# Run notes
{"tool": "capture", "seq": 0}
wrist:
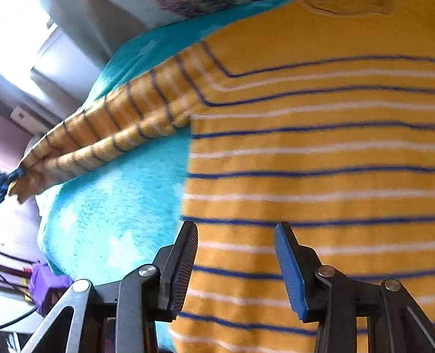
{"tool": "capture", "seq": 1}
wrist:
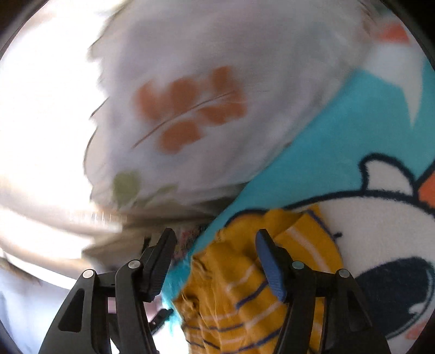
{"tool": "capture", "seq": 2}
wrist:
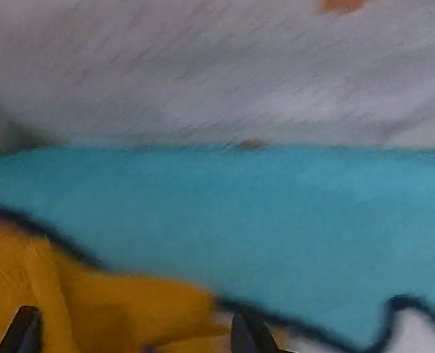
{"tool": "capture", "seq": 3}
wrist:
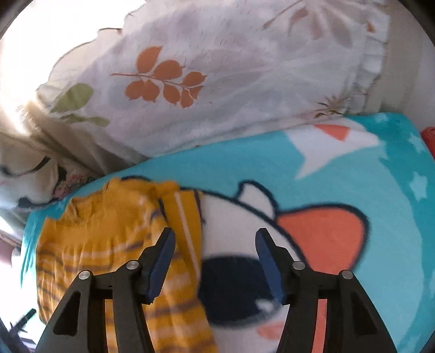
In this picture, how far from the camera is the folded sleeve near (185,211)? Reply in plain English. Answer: Close to 17.8 centimetres.
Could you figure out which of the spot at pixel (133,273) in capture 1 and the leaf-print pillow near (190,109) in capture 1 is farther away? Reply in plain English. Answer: The leaf-print pillow near (190,109) in capture 1 is further away.
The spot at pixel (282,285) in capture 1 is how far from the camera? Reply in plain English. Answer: Looks like 6.1 centimetres.
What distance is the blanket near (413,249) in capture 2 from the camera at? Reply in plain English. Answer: The depth is 15.5 centimetres.
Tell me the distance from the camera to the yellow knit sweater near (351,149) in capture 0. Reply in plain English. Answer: It's 15.6 centimetres away.
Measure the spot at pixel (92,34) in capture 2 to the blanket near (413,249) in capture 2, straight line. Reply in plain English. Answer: Approximately 14.3 centimetres.
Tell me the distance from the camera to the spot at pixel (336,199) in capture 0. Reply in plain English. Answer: About 15.0 centimetres.
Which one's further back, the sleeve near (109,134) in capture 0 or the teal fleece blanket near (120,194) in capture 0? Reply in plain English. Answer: That would be the sleeve.
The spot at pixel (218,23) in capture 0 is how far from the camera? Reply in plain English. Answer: Around 30.1 centimetres.
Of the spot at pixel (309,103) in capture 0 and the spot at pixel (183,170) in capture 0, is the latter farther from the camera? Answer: Yes
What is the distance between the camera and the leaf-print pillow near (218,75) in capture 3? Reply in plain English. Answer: The depth is 15.1 centimetres.
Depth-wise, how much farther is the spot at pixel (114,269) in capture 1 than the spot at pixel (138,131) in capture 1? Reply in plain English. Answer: 14.7 centimetres farther.
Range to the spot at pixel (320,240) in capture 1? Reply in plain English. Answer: About 11.0 centimetres.
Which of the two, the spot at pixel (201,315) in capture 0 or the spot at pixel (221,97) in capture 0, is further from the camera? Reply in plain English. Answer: The spot at pixel (221,97) in capture 0 is farther.
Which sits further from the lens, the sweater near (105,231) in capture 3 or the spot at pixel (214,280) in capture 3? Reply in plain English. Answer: That's the sweater near (105,231) in capture 3.
